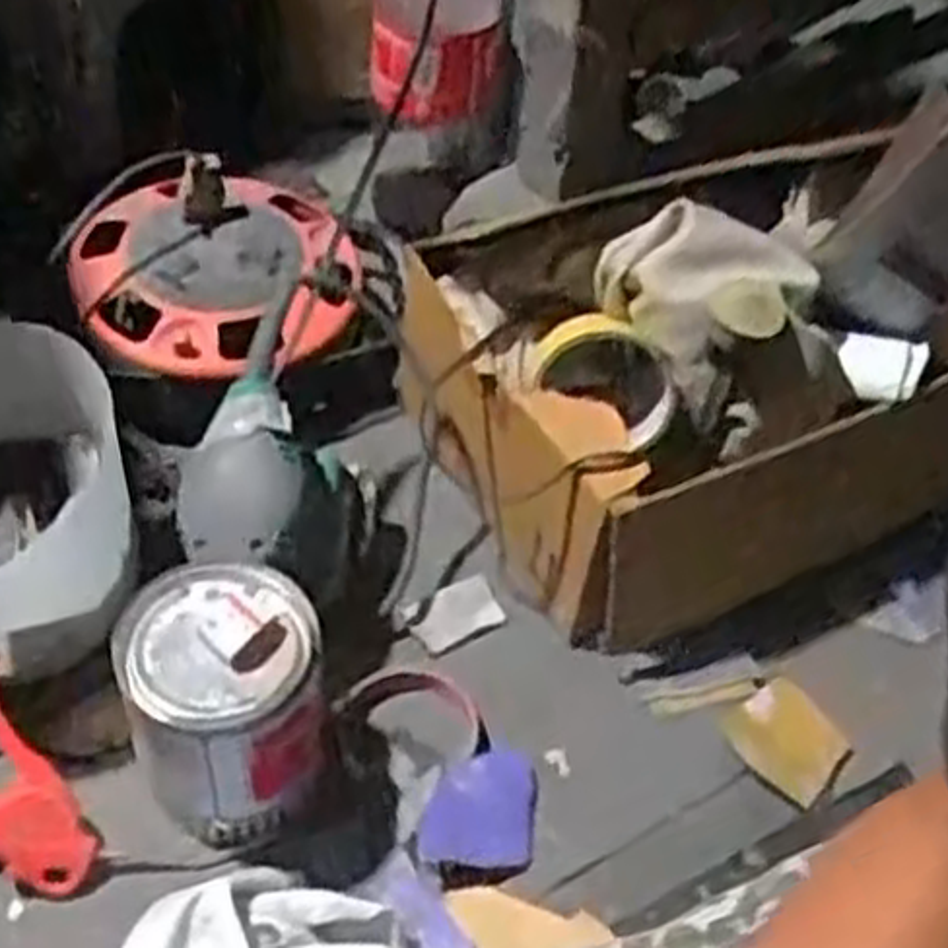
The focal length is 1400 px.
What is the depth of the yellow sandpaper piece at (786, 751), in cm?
86.2
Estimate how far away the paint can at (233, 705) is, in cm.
77.3
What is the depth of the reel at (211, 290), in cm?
98.8
